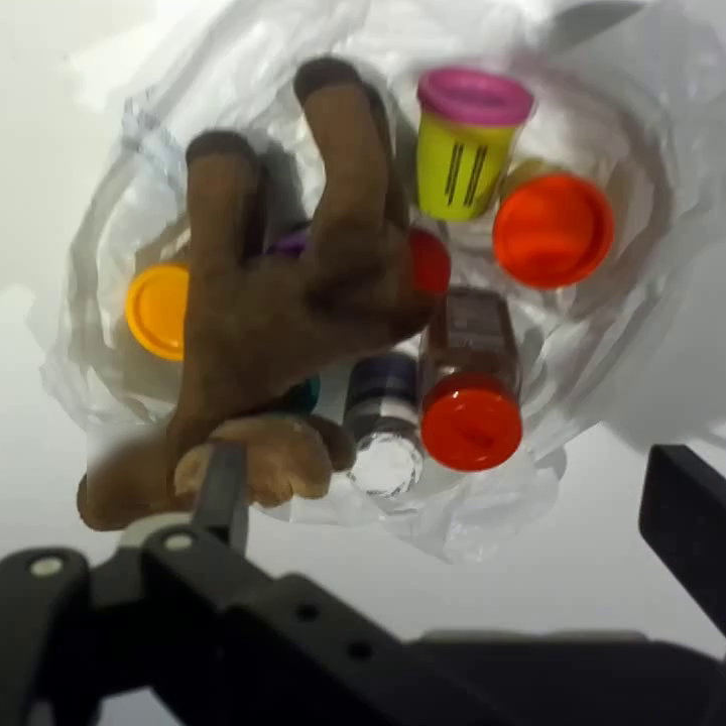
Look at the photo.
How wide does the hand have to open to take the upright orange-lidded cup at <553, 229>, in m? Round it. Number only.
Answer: 0.05
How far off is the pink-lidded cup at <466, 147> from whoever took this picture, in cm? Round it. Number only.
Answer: 32
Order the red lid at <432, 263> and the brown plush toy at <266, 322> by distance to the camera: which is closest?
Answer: brown plush toy
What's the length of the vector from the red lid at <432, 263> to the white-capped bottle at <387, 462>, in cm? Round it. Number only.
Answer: 10
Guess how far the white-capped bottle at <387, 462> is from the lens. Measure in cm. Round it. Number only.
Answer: 37
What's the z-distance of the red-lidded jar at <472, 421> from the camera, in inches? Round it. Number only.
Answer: 13
